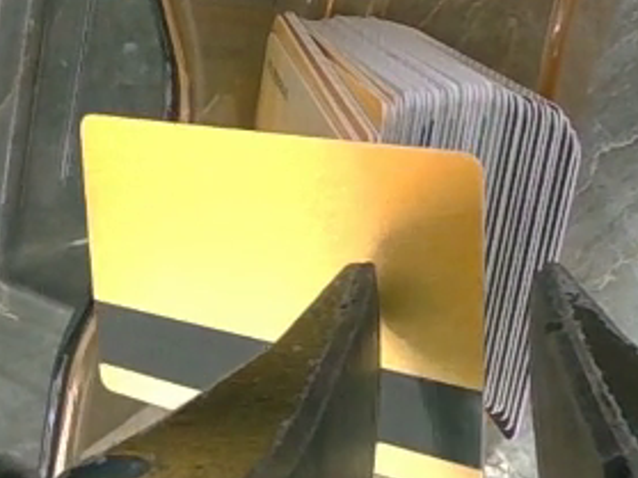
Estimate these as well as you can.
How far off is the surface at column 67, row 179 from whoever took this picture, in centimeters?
Estimated at 28.6 centimeters.
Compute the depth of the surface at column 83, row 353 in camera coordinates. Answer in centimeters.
Approximately 21.5 centimeters.
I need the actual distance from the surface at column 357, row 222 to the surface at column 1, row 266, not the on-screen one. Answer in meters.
They're about 0.182 meters apart.
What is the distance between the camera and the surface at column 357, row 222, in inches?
Roughly 5.9 inches from the viewpoint.
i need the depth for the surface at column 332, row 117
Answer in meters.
It's about 0.178 meters away.
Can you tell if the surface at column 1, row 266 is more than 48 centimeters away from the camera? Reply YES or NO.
NO
